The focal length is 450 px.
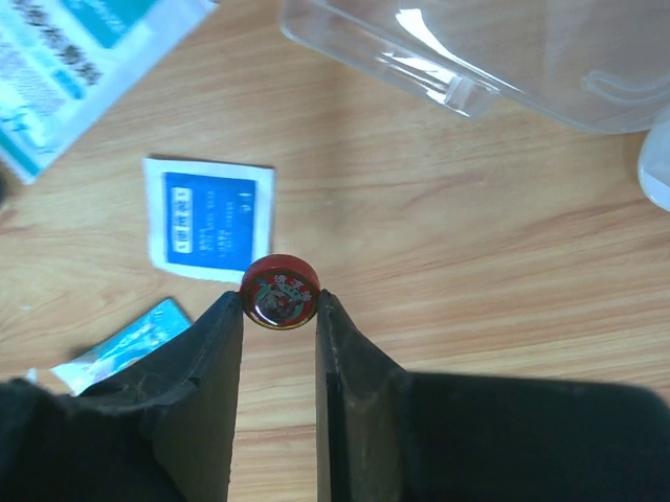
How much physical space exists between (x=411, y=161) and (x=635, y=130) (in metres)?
0.065

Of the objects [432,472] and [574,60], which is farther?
[574,60]

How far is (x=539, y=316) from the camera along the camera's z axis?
19.5 centimetres

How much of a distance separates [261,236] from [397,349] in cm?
8.1

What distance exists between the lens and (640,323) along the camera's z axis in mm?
197

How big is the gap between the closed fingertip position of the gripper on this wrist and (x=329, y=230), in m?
0.043

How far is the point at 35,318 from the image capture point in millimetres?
200

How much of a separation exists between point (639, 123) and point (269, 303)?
0.119 m

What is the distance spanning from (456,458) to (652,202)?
17.8 cm

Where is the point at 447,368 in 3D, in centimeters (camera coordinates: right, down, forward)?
(5.0, 5.3, 21.0)

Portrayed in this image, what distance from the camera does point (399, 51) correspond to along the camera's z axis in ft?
0.480

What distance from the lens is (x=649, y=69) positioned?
14.9 cm

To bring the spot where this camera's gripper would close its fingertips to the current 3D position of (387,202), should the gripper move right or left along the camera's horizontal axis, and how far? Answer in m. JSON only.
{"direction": "right", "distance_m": 0.040}

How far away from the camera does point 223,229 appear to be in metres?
0.175

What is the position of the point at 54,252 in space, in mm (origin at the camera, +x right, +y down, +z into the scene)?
(-121, 1, 183)

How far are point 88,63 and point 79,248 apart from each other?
0.078 metres

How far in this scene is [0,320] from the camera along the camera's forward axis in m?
0.201

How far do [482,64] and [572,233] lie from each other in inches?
2.89

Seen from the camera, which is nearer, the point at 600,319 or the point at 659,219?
the point at 659,219

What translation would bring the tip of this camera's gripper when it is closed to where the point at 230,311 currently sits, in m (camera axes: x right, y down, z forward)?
(-0.008, -0.001, -0.026)

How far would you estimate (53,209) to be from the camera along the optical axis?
6.80 inches

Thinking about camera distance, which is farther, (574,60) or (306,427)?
(306,427)

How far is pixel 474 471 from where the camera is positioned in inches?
1.21

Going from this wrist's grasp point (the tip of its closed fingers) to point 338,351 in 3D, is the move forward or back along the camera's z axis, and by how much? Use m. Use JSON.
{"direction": "back", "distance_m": 0.056}

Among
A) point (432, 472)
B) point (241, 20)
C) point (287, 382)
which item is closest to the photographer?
point (432, 472)

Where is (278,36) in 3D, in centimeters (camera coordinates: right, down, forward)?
(-1.8, -7.0, 14.4)

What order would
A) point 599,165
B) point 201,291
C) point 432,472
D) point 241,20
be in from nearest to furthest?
point 432,472 → point 241,20 → point 599,165 → point 201,291
